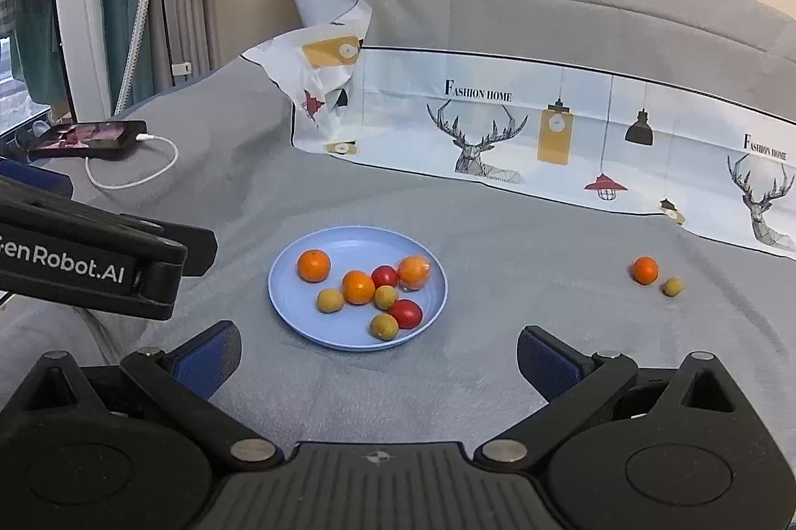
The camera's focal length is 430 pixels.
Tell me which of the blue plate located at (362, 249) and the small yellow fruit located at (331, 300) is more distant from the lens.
the blue plate
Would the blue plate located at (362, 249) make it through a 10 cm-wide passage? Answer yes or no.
no
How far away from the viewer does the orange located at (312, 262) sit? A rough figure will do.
approximately 48 cm
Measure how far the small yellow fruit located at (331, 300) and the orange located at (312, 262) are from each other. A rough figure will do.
approximately 6 cm
